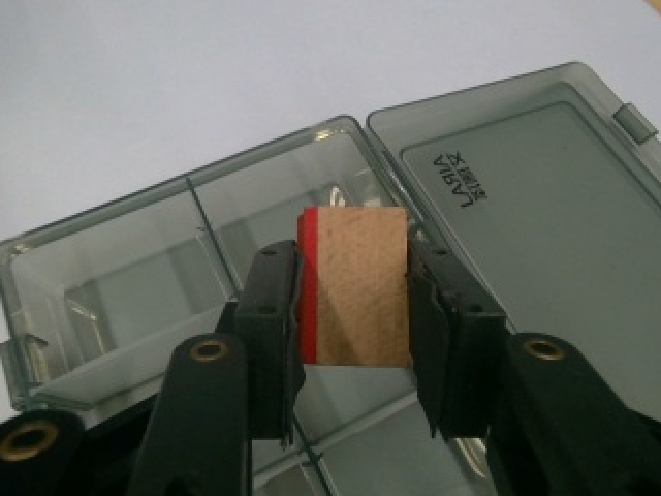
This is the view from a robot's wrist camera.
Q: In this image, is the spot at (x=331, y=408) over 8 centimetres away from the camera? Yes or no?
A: yes
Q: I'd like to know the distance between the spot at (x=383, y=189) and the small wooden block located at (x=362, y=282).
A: around 9.5 centimetres
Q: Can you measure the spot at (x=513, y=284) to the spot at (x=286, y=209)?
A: around 9.8 centimetres
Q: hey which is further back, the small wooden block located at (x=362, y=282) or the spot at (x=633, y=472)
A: the small wooden block located at (x=362, y=282)
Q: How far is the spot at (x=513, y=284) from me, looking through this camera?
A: around 18.2 centimetres
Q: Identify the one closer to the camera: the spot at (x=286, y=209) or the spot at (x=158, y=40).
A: the spot at (x=286, y=209)
